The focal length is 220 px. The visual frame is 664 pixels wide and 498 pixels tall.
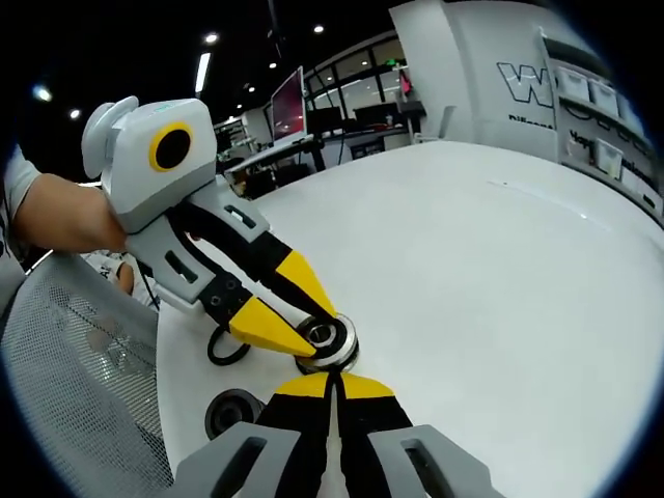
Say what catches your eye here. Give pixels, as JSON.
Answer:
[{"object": "ring", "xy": [221, 348]}]

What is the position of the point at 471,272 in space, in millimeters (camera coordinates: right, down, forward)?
(120, 7, 165)

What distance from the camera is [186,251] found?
0.100 metres

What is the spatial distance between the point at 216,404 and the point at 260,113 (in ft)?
17.411

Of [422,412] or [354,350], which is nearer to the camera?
[422,412]

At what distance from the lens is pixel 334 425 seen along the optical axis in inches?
3.80

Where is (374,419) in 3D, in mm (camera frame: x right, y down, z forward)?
(14, 53, 62)

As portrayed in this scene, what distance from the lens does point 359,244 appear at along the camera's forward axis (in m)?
0.242

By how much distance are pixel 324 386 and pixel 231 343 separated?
110 mm

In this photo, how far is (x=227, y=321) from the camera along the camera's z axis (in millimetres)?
100

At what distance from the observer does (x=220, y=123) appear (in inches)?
139.30

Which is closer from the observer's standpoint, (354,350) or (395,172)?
(354,350)

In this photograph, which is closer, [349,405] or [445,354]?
[349,405]

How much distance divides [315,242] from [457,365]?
0.207 m

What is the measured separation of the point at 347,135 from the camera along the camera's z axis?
1699 mm

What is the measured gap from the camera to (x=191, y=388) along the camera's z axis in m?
0.126

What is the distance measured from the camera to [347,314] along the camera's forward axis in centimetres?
16.3

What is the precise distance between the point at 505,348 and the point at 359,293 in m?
0.122
